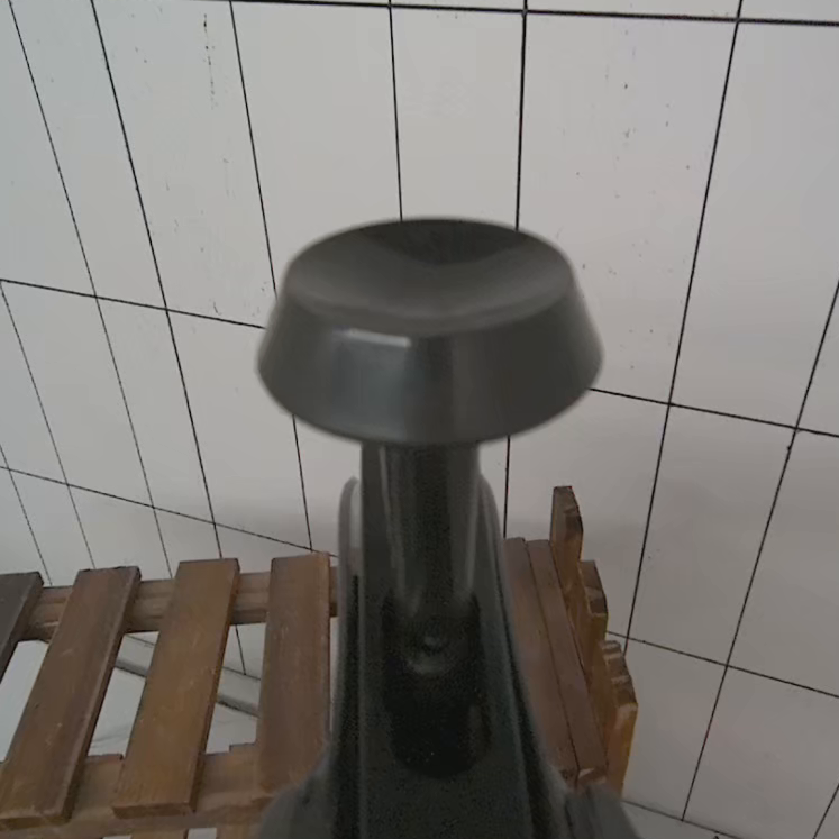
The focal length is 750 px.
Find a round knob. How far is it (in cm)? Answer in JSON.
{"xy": [427, 328], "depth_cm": 7.3}
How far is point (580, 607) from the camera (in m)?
0.278
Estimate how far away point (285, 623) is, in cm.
29.9
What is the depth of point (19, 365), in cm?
52.5
